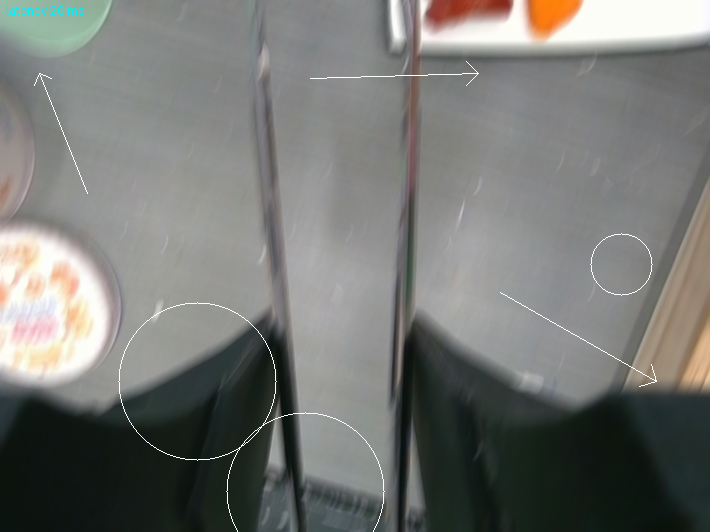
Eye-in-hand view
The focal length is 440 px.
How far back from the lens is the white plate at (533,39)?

11.4 inches.

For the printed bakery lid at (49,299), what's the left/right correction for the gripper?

Left by 9.4 inches.

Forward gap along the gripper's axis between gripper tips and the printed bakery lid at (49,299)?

4.9 inches.

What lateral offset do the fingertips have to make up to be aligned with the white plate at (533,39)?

Right by 5.0 inches.

